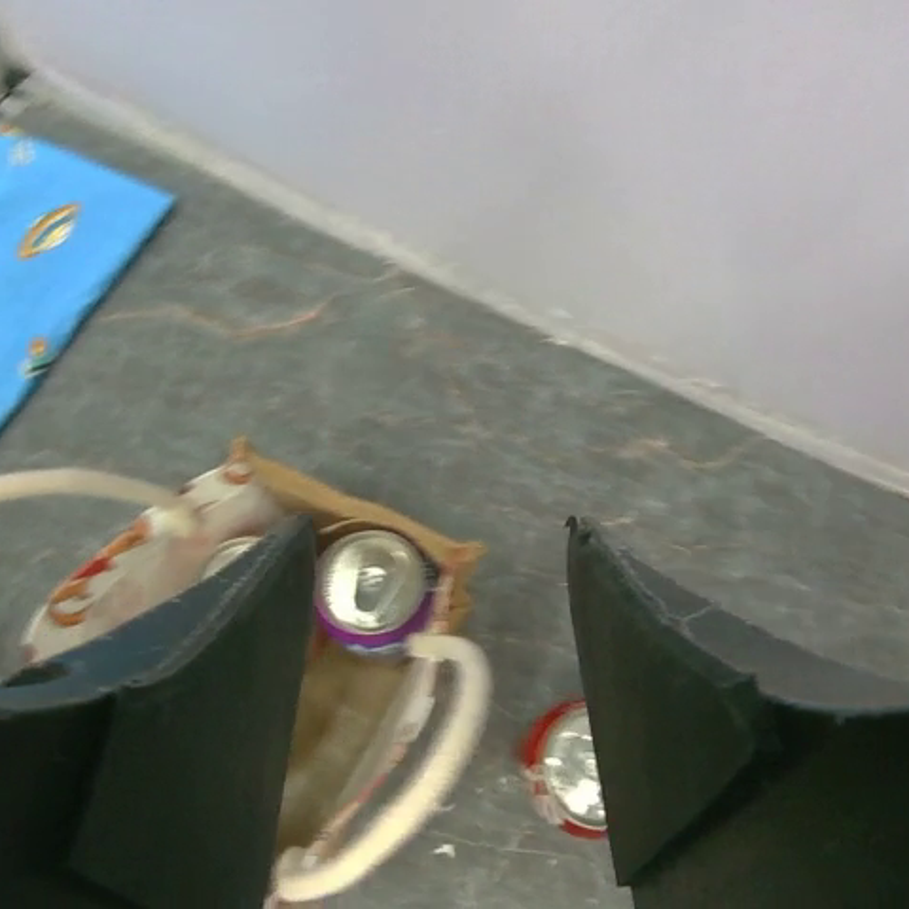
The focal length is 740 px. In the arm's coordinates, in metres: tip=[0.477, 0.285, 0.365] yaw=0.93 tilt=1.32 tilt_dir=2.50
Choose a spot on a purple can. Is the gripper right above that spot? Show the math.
Purple can: at (374, 588)
Where the gripper would land: (431, 687)
Gap right in the image ≈ -0.029 m
Gap up in the image ≈ 0.049 m
Image right, in the arm's axes = (cos(yaw), sin(yaw)) = (cos(0.93), sin(0.93)) = (0.598, 0.802)
Image up, in the arm's axes = (-sin(yaw), cos(yaw)) = (-0.802, 0.598)
Move = gap right × image right + gap up × image up = -0.029 × (0.598, 0.802) + 0.049 × (-0.802, 0.598) = (-0.057, 0.006) m
Goal = tip + move = (0.477, 0.285) + (-0.057, 0.006) = (0.420, 0.291) m
Distance to move = √((-0.057)² + 0.006²) = 0.057 m
Lined up (within 0.02 m)? 0.057 ≥ 0.02, so no
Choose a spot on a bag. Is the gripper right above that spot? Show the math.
Bag: at (449, 553)
Where the gripper would land: (431, 687)
Gap right in the image ≈ 0.009 m
Gap up in the image ≈ 0.059 m
Image right, in the arm's axes = (cos(yaw), sin(yaw)) = (cos(0.93), sin(0.93)) = (0.598, 0.802)
Image up, in the arm's axes = (-sin(yaw), cos(yaw)) = (-0.802, 0.598)
Move = gap right × image right + gap up × image up = 0.009 × (0.598, 0.802) + 0.059 × (-0.802, 0.598) = (-0.042, 0.042) m
Goal = tip + move = (0.477, 0.285) + (-0.042, 0.042) = (0.435, 0.327) m
Distance to move = √((-0.042)² + 0.042²) = 0.059 m
Lined up (within 0.02 m)? 0.059 ≥ 0.02, so no
